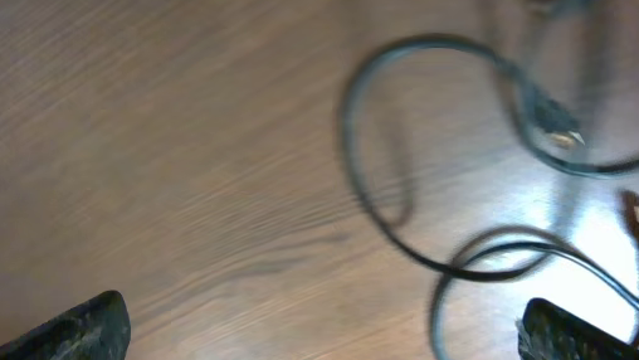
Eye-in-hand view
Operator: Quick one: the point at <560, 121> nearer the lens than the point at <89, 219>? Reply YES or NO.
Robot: YES
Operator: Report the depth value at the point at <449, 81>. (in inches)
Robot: 9.4 inches
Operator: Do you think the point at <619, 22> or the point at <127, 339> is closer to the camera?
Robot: the point at <127, 339>
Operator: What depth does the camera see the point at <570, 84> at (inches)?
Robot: 9.2 inches
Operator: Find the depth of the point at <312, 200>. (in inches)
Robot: 10.6 inches
